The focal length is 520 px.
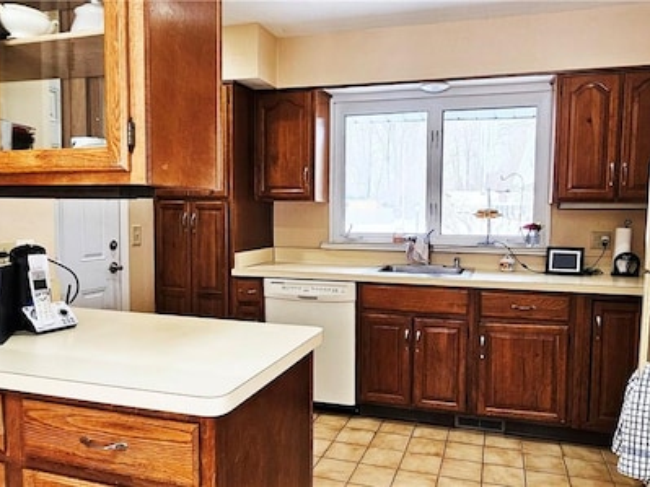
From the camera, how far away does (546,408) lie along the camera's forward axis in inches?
110

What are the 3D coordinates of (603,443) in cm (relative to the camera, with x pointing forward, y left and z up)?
(277, -151, -109)

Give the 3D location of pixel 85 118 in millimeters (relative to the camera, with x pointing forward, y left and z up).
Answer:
(1306, 595, 312)

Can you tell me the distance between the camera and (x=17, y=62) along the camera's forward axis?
4.48 ft

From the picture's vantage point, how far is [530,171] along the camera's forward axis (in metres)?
3.37

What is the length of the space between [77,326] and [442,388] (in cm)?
204

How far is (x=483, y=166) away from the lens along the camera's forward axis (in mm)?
3474

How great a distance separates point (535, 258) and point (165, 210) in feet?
8.14

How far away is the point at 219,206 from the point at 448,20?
1848mm

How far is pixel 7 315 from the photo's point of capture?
155cm

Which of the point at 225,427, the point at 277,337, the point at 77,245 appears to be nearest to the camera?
the point at 225,427

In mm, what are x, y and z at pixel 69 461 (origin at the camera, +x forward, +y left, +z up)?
(1232, 599, -512)

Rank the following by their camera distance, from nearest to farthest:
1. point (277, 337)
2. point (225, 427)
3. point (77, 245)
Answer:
point (225, 427)
point (277, 337)
point (77, 245)

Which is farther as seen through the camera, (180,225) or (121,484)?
(180,225)

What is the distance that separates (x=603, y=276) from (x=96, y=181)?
2.80m

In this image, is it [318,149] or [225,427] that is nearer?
[225,427]

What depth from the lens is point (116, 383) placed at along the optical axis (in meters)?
1.17

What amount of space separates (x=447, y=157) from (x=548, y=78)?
784 millimetres

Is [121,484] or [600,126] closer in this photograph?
[121,484]

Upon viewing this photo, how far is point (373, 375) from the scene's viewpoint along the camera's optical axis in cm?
312

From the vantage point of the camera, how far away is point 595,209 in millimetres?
3143

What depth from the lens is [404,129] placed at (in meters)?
3.64

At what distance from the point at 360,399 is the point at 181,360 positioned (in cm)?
204
